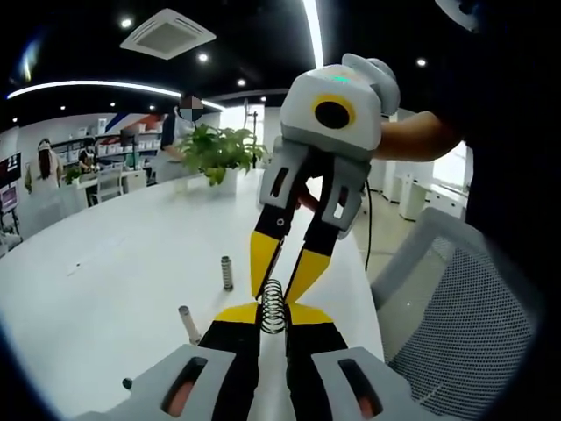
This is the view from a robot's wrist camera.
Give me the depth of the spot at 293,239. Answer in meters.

0.429 meters

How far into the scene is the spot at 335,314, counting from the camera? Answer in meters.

0.219 meters

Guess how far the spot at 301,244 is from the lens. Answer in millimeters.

409 millimeters

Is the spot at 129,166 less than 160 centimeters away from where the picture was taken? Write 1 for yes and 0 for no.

0

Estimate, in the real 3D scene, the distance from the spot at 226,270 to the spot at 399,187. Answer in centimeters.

481.9 centimeters

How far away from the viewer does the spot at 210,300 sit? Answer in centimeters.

23.5 centimeters

